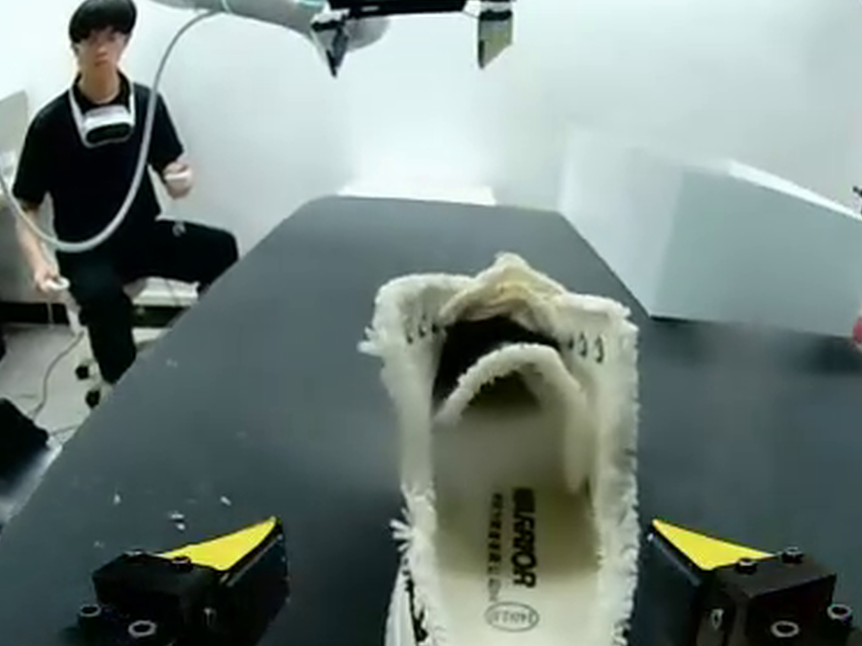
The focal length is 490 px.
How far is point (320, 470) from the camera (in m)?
0.222
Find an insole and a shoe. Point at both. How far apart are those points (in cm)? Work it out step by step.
Insole: at (513, 589), depth ≈ 14.9 cm
Shoe: at (509, 506), depth ≈ 18.0 cm
Difference across the image ≈ 2.1 cm
Depth difference = 18.0 − 14.9 = 3.1 cm
Total distance = √(difference across the image² + depth difference²) = √(2.1² + 3.1²) = 3.7 cm
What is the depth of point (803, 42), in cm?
117.6
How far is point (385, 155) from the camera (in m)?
1.482
